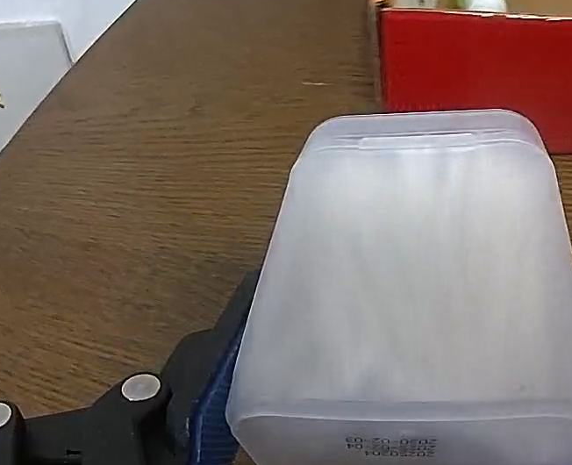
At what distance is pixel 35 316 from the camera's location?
19.8 cm

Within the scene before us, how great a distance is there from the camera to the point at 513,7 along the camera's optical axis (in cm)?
29.6

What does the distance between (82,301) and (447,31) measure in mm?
170

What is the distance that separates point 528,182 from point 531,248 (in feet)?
0.055

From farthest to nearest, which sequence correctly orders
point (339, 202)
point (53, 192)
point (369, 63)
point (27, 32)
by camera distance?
point (27, 32) → point (369, 63) → point (53, 192) → point (339, 202)

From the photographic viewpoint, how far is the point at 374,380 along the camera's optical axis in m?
0.081

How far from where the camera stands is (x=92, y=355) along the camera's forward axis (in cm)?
18.4

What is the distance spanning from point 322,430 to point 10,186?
231 millimetres

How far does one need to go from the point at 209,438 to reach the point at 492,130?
8.6 centimetres

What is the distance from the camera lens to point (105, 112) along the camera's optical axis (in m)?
0.281

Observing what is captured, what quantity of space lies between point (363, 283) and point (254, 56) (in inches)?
9.12

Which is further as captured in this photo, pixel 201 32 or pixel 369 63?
pixel 201 32

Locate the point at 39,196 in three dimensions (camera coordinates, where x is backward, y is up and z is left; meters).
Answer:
(-0.244, 0.013, 0.121)

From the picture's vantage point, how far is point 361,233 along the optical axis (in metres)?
0.100

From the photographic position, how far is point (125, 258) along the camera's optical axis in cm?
21.2

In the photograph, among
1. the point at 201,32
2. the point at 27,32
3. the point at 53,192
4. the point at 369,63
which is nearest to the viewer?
the point at 53,192

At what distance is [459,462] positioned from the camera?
0.079m

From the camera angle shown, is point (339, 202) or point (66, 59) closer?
point (339, 202)

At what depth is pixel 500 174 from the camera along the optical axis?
102 millimetres

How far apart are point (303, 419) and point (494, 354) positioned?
3.1 centimetres

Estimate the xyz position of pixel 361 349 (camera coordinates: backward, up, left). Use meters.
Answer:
(-0.085, -0.019, -0.011)

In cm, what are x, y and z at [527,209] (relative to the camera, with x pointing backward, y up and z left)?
(-9.7, 0.4, -4.6)

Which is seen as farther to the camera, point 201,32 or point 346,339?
point 201,32
